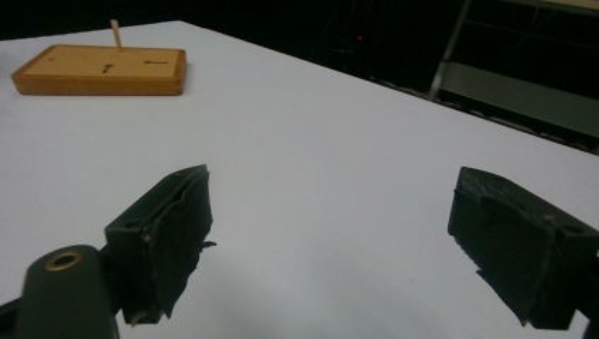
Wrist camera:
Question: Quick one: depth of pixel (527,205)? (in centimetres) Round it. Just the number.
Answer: 7

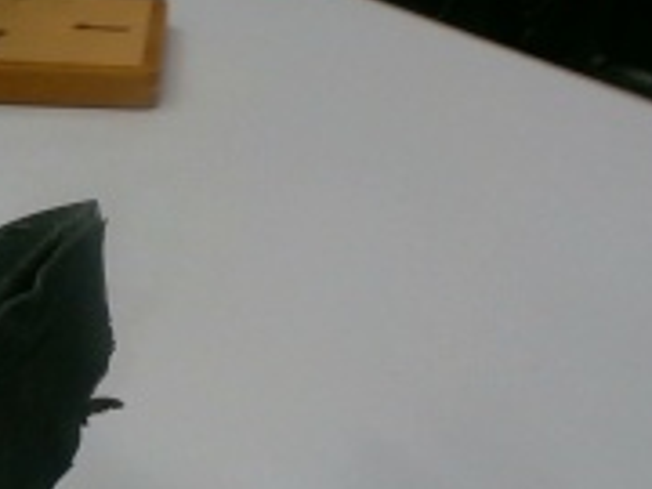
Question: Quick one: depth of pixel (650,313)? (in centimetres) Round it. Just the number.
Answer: 31

